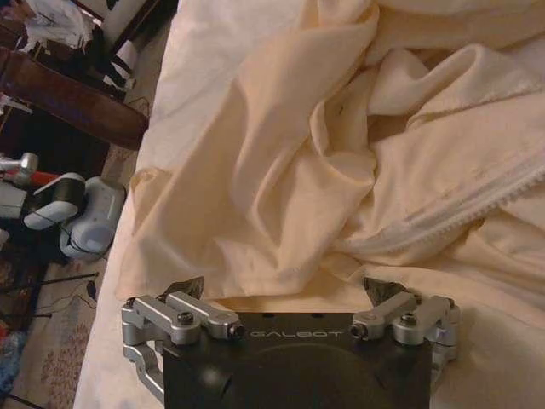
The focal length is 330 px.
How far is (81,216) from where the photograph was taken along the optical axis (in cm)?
217.3

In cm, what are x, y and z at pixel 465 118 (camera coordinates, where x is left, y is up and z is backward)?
(-11.1, 5.0, -18.6)

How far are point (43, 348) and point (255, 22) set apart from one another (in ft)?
9.736

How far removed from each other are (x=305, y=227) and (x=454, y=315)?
107 millimetres

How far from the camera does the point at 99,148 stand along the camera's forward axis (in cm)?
320.7

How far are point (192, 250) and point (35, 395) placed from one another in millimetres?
2846

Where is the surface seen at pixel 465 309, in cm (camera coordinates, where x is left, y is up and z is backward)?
(-10.1, -5.3, -17.0)

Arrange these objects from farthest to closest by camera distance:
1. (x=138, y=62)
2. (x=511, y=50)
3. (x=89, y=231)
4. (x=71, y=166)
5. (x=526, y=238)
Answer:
(x=138, y=62), (x=71, y=166), (x=89, y=231), (x=511, y=50), (x=526, y=238)

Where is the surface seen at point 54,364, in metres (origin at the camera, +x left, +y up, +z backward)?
(1.459, -1.078, -2.254)

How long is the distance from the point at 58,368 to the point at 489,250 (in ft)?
8.969

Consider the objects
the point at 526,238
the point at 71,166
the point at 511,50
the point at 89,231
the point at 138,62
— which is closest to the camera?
the point at 526,238

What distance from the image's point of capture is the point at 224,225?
0.278m

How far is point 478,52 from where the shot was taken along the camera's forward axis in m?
0.190

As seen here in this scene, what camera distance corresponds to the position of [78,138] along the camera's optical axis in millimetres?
3209

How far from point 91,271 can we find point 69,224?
1.203 ft

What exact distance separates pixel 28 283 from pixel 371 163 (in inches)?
142.67

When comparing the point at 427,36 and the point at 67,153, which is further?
the point at 67,153

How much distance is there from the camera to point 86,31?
2.991 meters

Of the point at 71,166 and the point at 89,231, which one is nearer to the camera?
the point at 89,231

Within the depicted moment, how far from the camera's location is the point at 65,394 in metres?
1.984

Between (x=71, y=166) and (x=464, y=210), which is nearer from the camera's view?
(x=464, y=210)

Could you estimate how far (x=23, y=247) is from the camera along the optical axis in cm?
254.6

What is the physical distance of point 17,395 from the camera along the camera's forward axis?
8.298 ft
